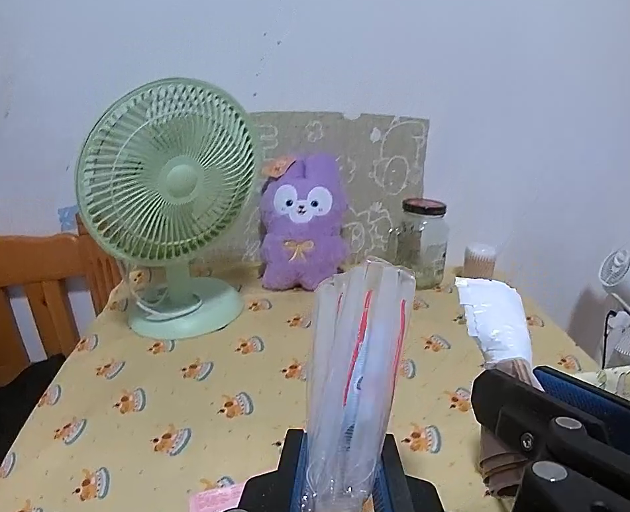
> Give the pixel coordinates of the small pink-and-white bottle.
I don't see any small pink-and-white bottle in this image.
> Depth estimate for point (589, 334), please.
Approximately 86.9 centimeters.
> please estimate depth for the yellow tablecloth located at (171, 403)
Looks like 38.2 centimeters.
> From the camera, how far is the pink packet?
The pink packet sits about 26.1 centimeters away.
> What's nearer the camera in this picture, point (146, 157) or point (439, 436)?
Point (439, 436) is in front.
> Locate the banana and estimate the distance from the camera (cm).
I can't see the banana here.
